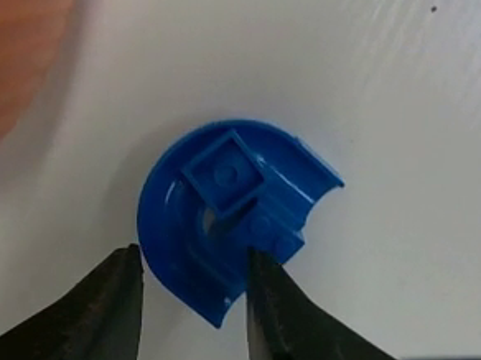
From this photo, how wide is the blue rounded lego, in cm? Leave out the unit.

4.9

What's the distance from my viewpoint to the blue rounded lego, in cm? Leave out the unit.

15.9

